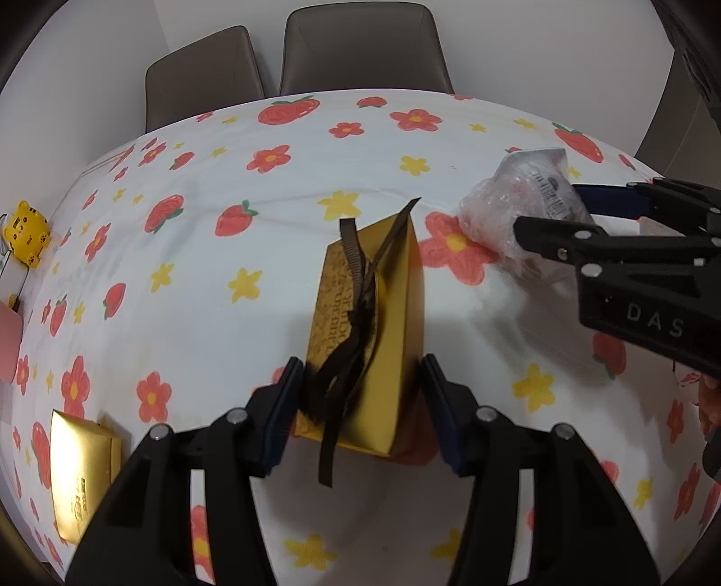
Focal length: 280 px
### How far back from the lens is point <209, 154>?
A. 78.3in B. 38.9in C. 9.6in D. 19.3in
C. 9.6in

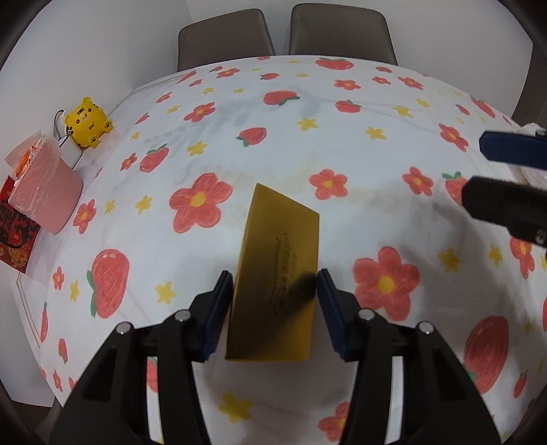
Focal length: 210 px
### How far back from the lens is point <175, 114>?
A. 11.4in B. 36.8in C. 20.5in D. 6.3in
A. 11.4in

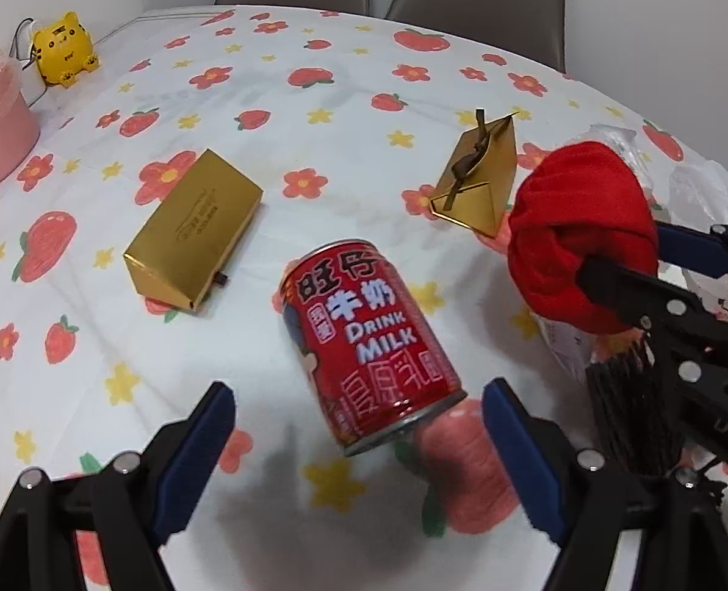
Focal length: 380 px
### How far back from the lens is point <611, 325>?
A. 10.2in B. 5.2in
B. 5.2in

